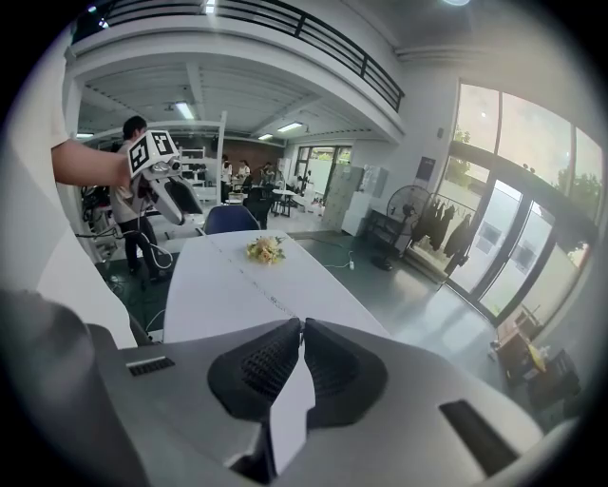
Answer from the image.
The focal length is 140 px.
The distance from the camera to point column 330, row 164 comes out to 4.5 m.
Along the camera's viewing axis, point column 401, row 316 is 1.5 m out.
Along the camera's viewing axis, point column 294, row 172 is 5.3 m out.
From the lens, point column 364, row 278 is about 2.0 m away.
In this image, the depth of point column 239, row 321 is roughly 0.4 m.
